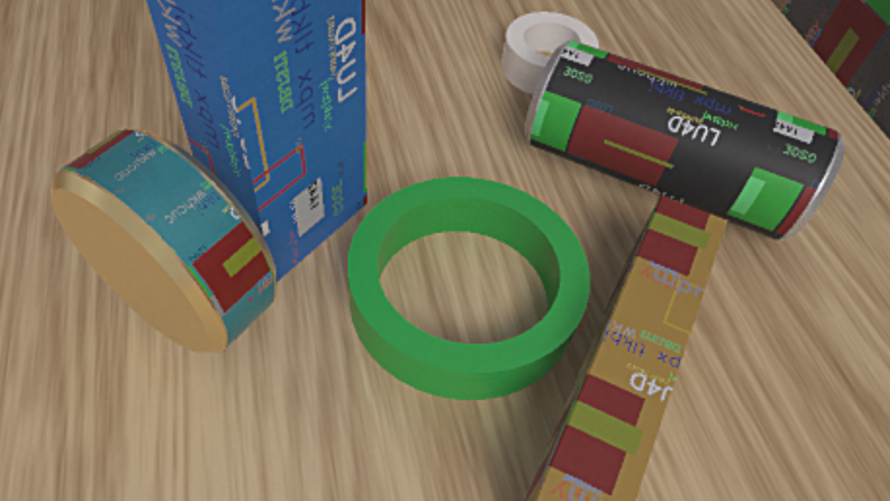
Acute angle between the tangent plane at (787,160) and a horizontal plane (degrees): 35 deg
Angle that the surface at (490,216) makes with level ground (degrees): 90 deg
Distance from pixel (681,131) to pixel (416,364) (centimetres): 16 centimeters
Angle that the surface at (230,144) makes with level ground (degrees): 90 deg
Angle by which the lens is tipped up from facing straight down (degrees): 39 deg
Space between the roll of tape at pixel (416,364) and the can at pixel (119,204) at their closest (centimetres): 3 centimeters
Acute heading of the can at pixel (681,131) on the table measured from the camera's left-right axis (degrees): 26 deg
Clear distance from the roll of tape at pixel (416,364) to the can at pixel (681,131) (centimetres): 4 centimeters
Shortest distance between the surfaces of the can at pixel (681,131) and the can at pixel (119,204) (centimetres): 15 centimeters
